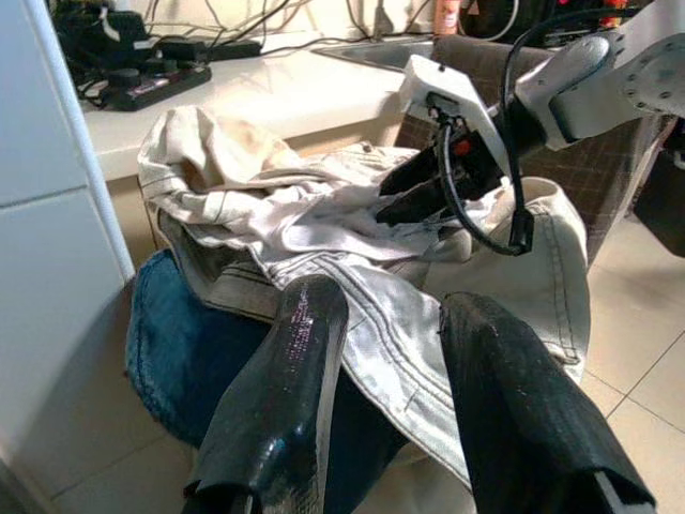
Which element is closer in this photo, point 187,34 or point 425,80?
point 425,80

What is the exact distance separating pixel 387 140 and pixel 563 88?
0.53 metres

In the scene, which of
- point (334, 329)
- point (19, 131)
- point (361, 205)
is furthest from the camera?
point (361, 205)

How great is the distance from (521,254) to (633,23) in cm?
15.6

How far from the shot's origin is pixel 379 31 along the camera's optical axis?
3.875ft

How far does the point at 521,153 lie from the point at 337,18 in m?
0.95

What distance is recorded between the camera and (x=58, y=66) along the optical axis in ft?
0.78

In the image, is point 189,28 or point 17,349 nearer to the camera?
point 17,349

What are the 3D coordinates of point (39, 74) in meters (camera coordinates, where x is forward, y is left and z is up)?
(0.234, 0.166, 0.098)

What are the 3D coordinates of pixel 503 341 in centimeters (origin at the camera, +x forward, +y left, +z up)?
(7.2, -2.6, -1.4)

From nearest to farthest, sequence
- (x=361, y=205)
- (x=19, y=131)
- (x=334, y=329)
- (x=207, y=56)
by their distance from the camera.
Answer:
(x=334, y=329), (x=19, y=131), (x=361, y=205), (x=207, y=56)

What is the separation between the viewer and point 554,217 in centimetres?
29.3

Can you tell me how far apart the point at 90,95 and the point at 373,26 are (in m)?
0.82

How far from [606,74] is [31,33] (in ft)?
1.07

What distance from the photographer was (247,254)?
0.31 metres

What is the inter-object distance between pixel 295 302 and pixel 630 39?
0.29 metres

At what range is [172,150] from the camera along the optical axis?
1.133ft

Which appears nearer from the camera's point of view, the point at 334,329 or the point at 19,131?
the point at 334,329

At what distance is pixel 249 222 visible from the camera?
0.31 meters

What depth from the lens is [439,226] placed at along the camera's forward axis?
1.116 ft

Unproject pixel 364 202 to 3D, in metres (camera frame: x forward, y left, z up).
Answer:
(0.339, -0.014, 0.041)

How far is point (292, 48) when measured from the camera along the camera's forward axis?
907 mm

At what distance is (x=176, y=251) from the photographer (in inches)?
12.87
